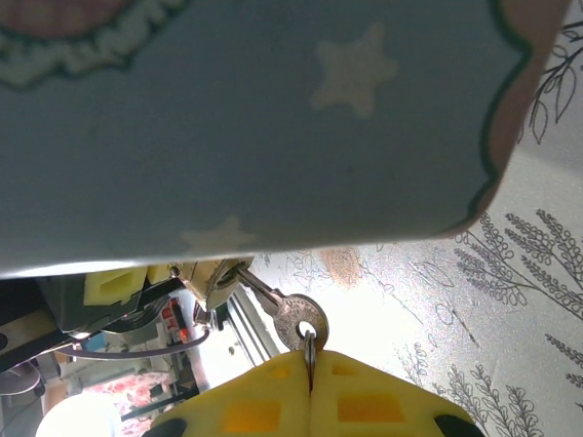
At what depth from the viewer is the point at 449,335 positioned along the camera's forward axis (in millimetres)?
107

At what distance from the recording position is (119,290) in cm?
12.4

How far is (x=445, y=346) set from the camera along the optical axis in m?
0.110

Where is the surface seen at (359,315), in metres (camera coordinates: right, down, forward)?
(0.026, 0.037, 0.152)

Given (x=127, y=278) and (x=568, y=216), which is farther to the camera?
(x=127, y=278)

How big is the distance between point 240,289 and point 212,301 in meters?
0.232

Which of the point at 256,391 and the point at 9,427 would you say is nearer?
the point at 256,391

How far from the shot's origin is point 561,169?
7.0 centimetres

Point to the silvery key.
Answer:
[294, 314]

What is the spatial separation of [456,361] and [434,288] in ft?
0.067

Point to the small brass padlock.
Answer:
(216, 280)

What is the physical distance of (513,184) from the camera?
8.0 cm

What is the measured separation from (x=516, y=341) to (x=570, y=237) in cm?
2.9

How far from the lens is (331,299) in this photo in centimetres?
17.3

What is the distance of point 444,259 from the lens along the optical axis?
0.337 ft

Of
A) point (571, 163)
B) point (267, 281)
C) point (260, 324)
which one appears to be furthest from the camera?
point (260, 324)

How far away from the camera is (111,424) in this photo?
0.668 meters

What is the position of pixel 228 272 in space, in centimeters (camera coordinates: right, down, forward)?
(-1.5, 1.3, 9.8)

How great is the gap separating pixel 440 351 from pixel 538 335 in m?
0.034
